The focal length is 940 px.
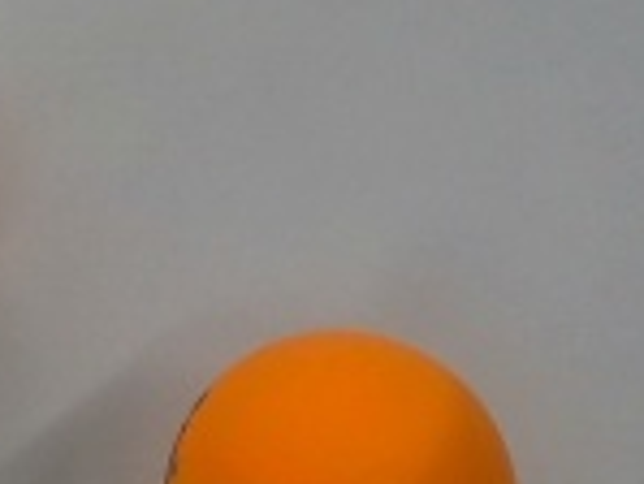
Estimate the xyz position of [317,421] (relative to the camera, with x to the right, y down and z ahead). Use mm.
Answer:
(-1, 19, 97)

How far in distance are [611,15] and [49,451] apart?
0.491ft

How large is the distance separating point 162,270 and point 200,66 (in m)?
0.046

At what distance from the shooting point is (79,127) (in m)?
0.159

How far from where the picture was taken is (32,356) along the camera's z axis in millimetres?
133

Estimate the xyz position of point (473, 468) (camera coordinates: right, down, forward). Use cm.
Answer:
(1.6, 2.4, 10.0)

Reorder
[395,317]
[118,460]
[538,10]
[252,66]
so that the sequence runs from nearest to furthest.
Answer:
[118,460] < [395,317] < [252,66] < [538,10]

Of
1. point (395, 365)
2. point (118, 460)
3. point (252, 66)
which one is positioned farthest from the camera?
point (252, 66)

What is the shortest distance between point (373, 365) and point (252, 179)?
0.213ft

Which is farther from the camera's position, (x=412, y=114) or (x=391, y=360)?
(x=412, y=114)

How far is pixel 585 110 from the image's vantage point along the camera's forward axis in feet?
0.620

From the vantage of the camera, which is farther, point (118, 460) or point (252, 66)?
point (252, 66)

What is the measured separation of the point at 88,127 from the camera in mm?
159

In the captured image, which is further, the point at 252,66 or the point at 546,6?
the point at 546,6

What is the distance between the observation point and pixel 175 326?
0.141 m

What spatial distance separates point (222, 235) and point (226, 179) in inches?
0.47

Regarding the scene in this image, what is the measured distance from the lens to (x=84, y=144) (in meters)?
0.157

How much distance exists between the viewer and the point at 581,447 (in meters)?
0.145

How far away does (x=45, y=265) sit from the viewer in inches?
5.59

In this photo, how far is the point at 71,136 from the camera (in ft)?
0.517

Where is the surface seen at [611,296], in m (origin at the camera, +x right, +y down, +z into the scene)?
(0.048, 0.009, 0.164)

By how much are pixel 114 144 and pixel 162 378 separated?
4.5cm

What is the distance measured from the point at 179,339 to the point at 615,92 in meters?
0.106
